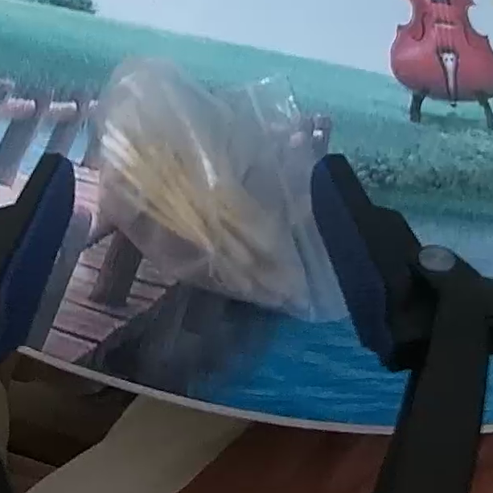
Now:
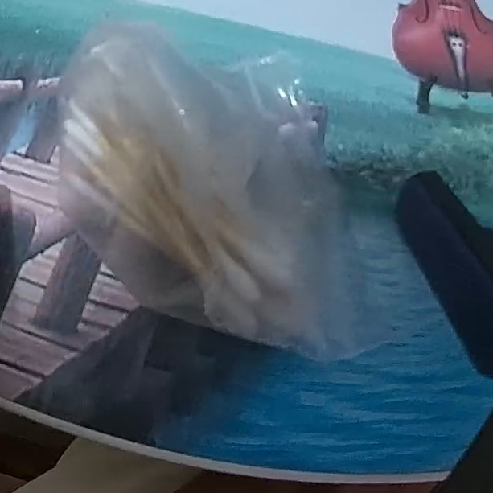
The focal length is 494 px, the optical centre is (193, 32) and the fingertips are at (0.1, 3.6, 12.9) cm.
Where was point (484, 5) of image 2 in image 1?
[476, 21]
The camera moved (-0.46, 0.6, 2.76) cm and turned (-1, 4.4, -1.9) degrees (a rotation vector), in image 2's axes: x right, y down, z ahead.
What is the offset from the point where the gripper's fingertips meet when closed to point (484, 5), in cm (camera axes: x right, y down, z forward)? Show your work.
In image 1: (476, 21)
Lens distortion: large, but it mostly cancels out here
Corrected for the turn = (476, 21) rotated by (1, -4.4, 1.9) degrees = (428, 21)
Parallax in x = 428 − 484 = -56 px
Pixels from centre = 428 − 193 = 235 px
Depth = (focal length × move right − pixels from centre × move ahead) / parallax = (494 × (-0.46) − 235 × 2.76) / (-56) = (-227.24 − 648.6) / (-56) = -875.84 / (-56) = 15.6 cm
Right of the camera ≈ 10.5 cm
Down from the camera ≈ -1.0 cm
From the fingertips = (right, down, depth) − fingertips = (10.5, -1.0, 15.6) − (0.1, 3.6, 12.9) = (10.4, -4.6, 2.7) cm
Would the fingertips close on that exact spot? no
